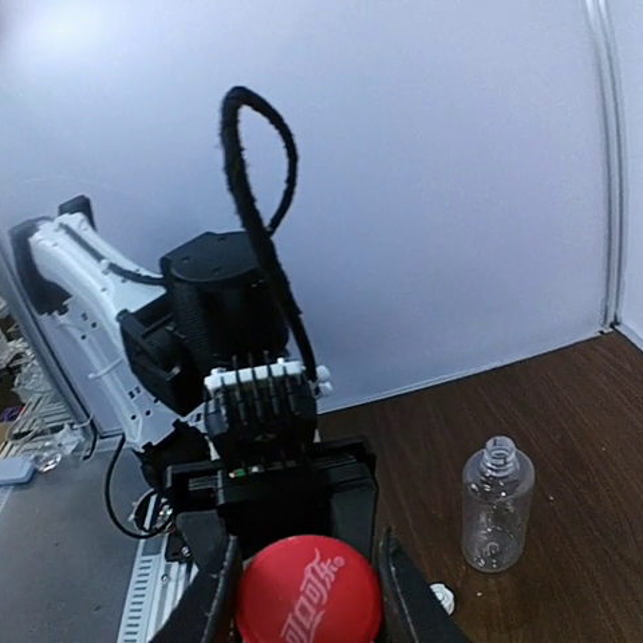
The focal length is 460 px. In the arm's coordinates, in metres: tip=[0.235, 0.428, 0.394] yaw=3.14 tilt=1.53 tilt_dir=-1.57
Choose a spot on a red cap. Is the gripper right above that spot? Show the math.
Red cap: pixel (310, 590)
Spot straight below the gripper: (307, 562)
Error right in the image ≈ 0.002 m
Error up in the image ≈ -0.012 m
Image right, in the arm's axes = (cos(yaw), sin(yaw)) = (cos(3.14), sin(3.14)) = (-1.000, 0.002)
Image up, in the arm's axes = (-sin(yaw), cos(yaw)) = (-0.002, -1.000)
Move = error right × image right + error up × image up = 0.002 × (-1.000, 0.002) + (-0.012) × (-0.002, -1.000) = (-0.002, 0.012) m
Target = tip + move = (0.235, 0.428) + (-0.002, 0.012) = (0.233, 0.440) m
Length of the move = √((-0.002)² + 0.012²) = 0.012 m
Lined up (within 0.02 m)? 0.012 < 0.02, so yes
